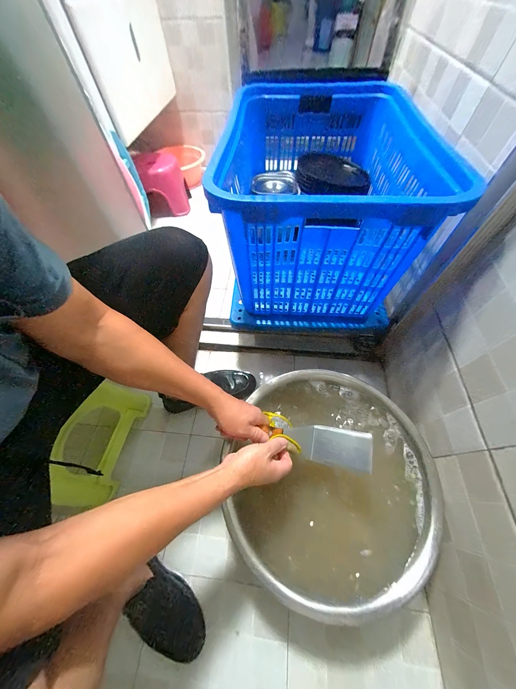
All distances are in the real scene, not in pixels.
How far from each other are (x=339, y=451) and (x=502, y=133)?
2.231 feet

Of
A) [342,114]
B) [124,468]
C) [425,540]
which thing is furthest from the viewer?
[342,114]

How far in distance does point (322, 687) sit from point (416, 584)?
270 mm

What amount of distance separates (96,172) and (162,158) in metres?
1.02

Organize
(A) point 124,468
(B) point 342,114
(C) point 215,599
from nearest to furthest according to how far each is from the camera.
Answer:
(C) point 215,599
(A) point 124,468
(B) point 342,114

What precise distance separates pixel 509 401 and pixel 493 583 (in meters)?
0.29

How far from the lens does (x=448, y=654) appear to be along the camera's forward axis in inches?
16.33

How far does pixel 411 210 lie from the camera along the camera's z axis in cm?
36.5

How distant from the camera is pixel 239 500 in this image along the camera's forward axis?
0.50 metres

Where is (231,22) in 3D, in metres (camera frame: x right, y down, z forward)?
(-0.173, -2.091, 1.494)

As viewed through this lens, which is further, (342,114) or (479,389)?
(342,114)

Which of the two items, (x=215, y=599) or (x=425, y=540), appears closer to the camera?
(x=425, y=540)

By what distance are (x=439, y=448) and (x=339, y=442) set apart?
0.23m

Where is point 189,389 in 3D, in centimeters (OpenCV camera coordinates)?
(-11.9, 7.9, 40.0)

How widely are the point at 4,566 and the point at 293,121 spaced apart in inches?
46.79

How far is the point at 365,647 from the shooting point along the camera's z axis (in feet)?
1.51

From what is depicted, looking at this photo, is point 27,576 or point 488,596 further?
point 488,596

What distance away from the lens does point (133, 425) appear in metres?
0.69

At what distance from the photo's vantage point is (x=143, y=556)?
26.9 cm

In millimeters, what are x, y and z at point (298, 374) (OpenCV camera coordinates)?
(111, 82, 626)

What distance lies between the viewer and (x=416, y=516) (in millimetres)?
473

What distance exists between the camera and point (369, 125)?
0.75 m

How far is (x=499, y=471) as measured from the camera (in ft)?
1.23
